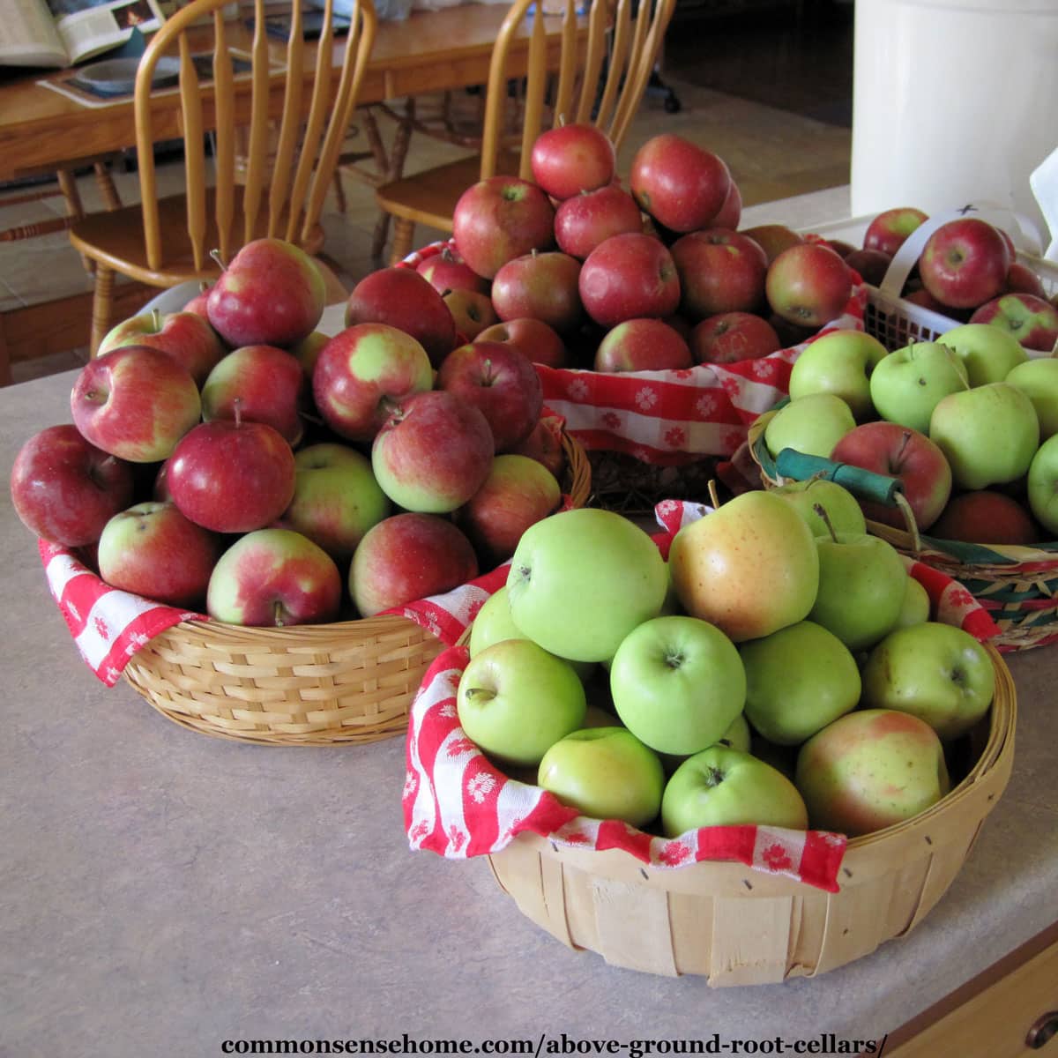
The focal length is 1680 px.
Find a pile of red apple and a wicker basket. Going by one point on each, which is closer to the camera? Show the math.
Pile of red apple: pixel (294, 450), depth ≈ 113.3 cm
Wicker basket: pixel (760, 904), depth ≈ 82.2 cm
Compare the depths: 82.2 < 113.3
Closer: wicker basket
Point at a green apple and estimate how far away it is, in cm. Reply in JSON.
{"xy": [871, 771], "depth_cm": 84.9}
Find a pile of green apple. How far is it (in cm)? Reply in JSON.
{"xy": [723, 670], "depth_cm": 84.1}
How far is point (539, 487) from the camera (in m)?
1.101
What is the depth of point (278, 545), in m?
1.017
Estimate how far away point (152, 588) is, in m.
1.030
